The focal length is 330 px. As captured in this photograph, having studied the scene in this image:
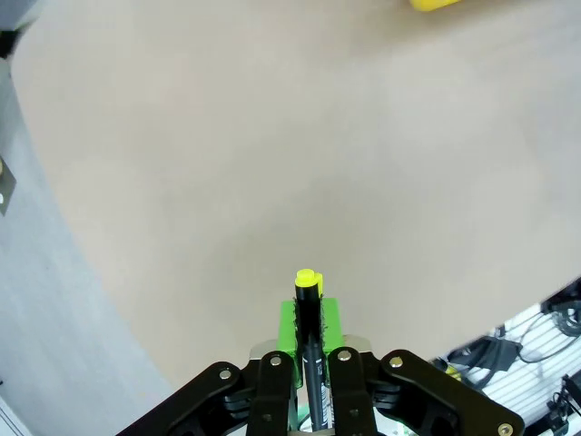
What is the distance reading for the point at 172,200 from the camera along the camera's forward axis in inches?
12.47

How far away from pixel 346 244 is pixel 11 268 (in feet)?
7.00

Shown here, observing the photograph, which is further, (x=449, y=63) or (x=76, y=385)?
(x=76, y=385)

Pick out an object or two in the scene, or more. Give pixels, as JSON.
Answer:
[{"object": "pen", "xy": [308, 336]}]

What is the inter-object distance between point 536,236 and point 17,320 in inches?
101.87

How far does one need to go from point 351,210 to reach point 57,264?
67.09 inches

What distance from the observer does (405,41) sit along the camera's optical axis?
25.2 centimetres

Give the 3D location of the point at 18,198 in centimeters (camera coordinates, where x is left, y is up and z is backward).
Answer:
(145.4, 11.4, -133.9)

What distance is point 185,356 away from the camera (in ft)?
1.22

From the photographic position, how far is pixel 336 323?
5.01 inches

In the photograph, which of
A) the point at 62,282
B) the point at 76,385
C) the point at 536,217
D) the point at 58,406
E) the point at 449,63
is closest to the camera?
the point at 449,63

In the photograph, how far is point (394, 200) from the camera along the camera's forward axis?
29.4 cm

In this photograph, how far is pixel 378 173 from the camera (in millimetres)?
289

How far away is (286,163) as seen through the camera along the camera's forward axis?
11.61 inches

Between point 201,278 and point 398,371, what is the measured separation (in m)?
0.28

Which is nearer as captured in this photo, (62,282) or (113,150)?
(113,150)

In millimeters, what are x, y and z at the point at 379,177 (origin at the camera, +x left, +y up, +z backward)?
(-82, 38, -290)

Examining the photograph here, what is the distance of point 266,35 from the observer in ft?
0.86
